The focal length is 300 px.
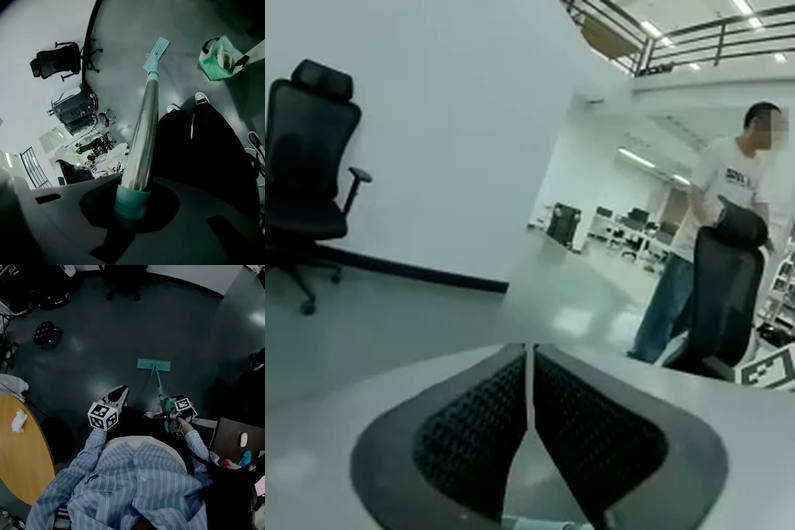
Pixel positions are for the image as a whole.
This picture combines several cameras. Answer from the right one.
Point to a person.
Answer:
(734, 177)

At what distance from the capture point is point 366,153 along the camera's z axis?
62.44 inches

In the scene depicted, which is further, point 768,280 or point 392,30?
point 768,280

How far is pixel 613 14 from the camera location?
325.8 cm

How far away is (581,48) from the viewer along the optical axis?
1.795 m

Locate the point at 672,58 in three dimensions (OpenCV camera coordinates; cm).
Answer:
(212.2, -290.0, 343.6)

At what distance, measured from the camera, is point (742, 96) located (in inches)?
90.69

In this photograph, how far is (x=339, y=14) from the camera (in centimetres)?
113.8

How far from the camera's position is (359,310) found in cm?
150.0

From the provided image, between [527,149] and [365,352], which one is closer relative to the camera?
[365,352]

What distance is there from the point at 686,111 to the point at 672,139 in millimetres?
1675

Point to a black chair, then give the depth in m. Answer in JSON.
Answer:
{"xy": [298, 193], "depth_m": 1.368}

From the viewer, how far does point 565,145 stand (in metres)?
4.616

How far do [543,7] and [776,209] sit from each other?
7.898 feet

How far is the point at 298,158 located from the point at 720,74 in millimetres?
3751

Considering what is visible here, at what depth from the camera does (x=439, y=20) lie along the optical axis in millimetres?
1374

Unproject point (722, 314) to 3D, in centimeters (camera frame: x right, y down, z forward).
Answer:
(72.6, 21.2, 105.2)

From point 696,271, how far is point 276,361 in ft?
5.206

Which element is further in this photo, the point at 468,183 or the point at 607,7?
the point at 607,7
